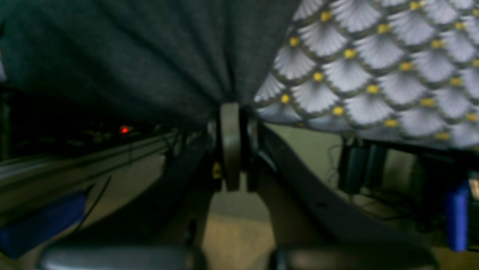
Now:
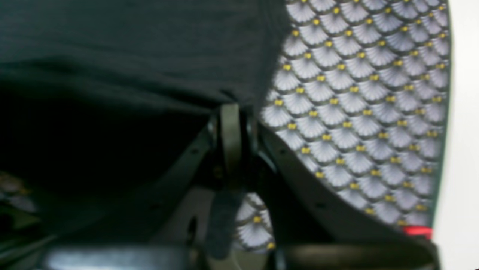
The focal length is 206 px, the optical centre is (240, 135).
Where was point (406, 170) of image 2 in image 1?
out of view
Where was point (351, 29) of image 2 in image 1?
out of view
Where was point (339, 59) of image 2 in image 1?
out of view
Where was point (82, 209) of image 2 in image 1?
[82, 62]
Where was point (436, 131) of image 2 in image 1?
out of view
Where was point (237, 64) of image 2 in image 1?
out of view
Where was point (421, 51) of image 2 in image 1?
out of view
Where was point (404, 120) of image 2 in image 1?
out of view
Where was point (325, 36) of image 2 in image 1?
out of view
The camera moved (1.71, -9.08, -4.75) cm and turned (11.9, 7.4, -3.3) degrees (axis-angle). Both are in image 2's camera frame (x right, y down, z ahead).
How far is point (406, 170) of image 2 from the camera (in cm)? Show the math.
Match in image 1: out of view, so can't triangulate
Depth by eye ≈ 22.1 cm
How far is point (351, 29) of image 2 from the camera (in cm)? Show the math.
Match in image 1: out of view, so can't triangulate
Depth by eye ≈ 23.1 cm
